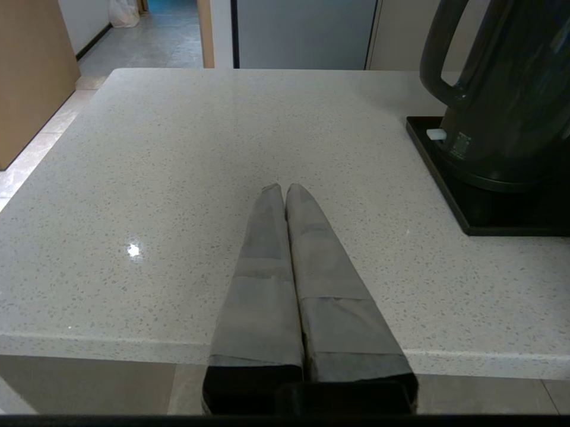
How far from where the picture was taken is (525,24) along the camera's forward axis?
0.379m

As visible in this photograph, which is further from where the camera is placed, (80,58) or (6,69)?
(80,58)

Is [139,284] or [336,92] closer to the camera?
[139,284]

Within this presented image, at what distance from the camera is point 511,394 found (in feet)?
3.594

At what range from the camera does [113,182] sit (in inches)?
18.37

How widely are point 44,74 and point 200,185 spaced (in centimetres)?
197.1

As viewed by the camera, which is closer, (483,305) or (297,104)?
(483,305)

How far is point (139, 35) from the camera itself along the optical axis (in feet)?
9.564

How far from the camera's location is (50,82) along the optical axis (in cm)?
196.0

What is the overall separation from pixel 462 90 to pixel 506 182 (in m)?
0.116

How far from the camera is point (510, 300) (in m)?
0.370

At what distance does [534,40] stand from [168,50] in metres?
2.780

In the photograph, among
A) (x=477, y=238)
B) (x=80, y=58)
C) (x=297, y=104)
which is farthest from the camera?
(x=80, y=58)

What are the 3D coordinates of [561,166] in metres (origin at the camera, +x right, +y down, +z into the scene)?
(0.340, -0.057, 0.511)

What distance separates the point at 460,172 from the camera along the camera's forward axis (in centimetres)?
48.3

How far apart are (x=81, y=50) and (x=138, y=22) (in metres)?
0.721

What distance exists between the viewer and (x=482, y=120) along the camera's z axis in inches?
17.34

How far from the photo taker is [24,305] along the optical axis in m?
0.334

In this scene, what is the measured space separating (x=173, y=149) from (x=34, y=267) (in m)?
0.236

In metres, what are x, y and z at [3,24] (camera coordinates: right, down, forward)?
(-1.236, -0.832, 1.581)

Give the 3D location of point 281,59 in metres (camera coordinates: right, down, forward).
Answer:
(-0.020, -0.683, 1.720)

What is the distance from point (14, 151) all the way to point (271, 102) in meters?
1.601

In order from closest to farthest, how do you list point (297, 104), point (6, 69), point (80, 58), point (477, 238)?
point (477, 238) < point (297, 104) < point (6, 69) < point (80, 58)
